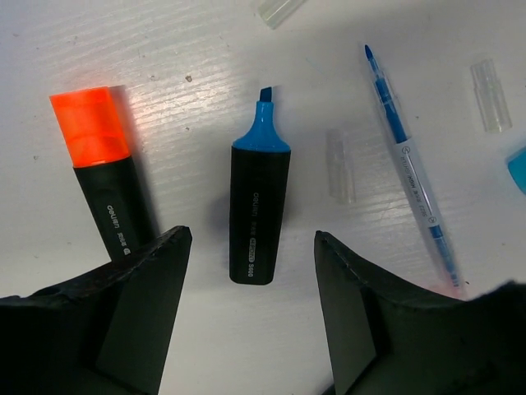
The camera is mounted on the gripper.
1. How much farther forward along the approach axis is the blue-capped highlighter at (260,154) than the fingertips?
[a] 2.0 inches [b] 1.1 inches
b
2. The gripper must shift which way to line up with the orange cap at (86,113), left or right?
[a] right [b] left
b
3. How much do the fingers need to go left or right to get in line with the blue-capped highlighter at (260,154)?
Right 0.2 inches
